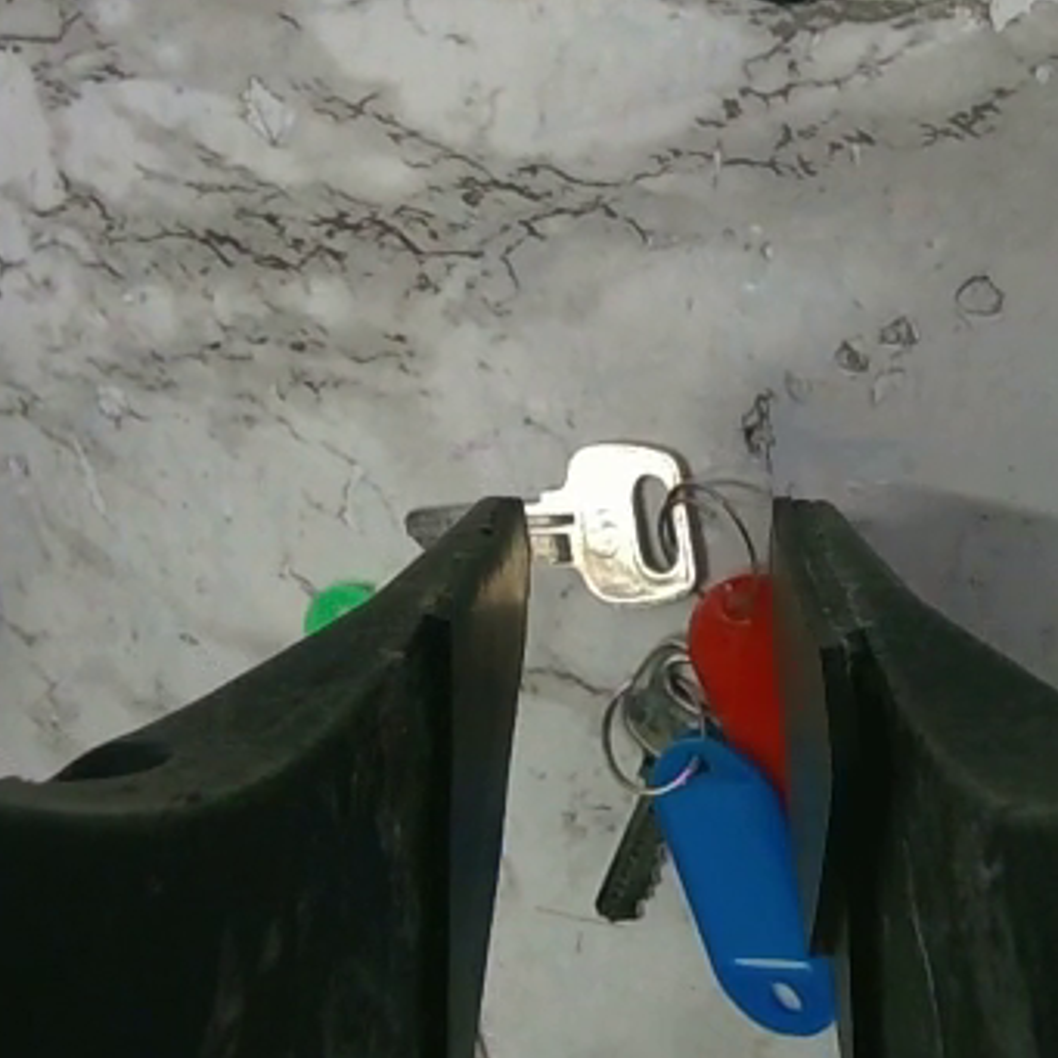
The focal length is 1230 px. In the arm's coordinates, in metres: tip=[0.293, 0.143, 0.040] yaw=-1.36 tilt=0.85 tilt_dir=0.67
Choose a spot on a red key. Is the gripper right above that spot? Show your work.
Red key: at (736, 665)
Where the gripper would land: (739, 473)
Error right in the picture ≈ 0.000 m
Error up in the picture ≈ -0.027 m
Picture right, in the arm's axes = (cos(yaw), sin(yaw)) = (cos(-1.36), sin(-1.36)) = (0.209, -0.978)
Picture up, in the arm's axes = (-sin(yaw), cos(yaw)) = (0.978, 0.209)
Move = error right × picture right + error up × picture up = 0.000 × (0.209, -0.978) + (-0.027) × (0.978, 0.209) = (-0.026, -0.006) m
Goal = tip + move = (0.293, 0.143) + (-0.026, -0.006) = (0.267, 0.137) m
Distance to move = √((-0.026)² + (-0.006)²) = 0.027 m
Lined up (within 0.02 m)? 0.027 ≥ 0.02, so no
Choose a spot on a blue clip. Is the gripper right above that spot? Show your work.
Blue clip: at (721, 820)
Where the gripper would land: (739, 473)
Error right in the picture ≈ -0.001 m
Error up in the picture ≈ -0.050 m
Picture right, in the arm's axes = (cos(yaw), sin(yaw)) = (cos(-1.36), sin(-1.36)) = (0.209, -0.978)
Picture up, in the arm's axes = (-sin(yaw), cos(yaw)) = (0.978, 0.209)
Move = error right × picture right + error up × picture up = -0.001 × (0.209, -0.978) + (-0.050) × (0.978, 0.209) = (-0.049, -0.009) m
Goal = tip + move = (0.293, 0.143) + (-0.049, -0.009) = (0.244, 0.134) m
Distance to move = √((-0.049)² + (-0.009)²) = 0.050 m
Lined up (within 0.02 m)? 0.050 ≥ 0.02, so no
